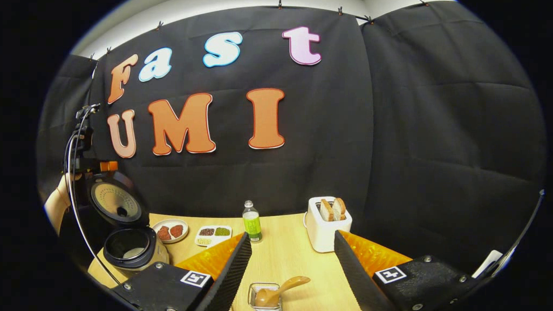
### Distance of the tabletop @ 287,240 from the lens (centimeters)?
61 centimetres

### If I'm looking through this camera, how far away is point 381,68 (centimeters)?
69 centimetres

### Along the viewing direction, how far away is point 367,107 (centimeters)?
77 centimetres

### Which of the two, point 381,188 or point 399,155, is further from the camera?
Point 381,188

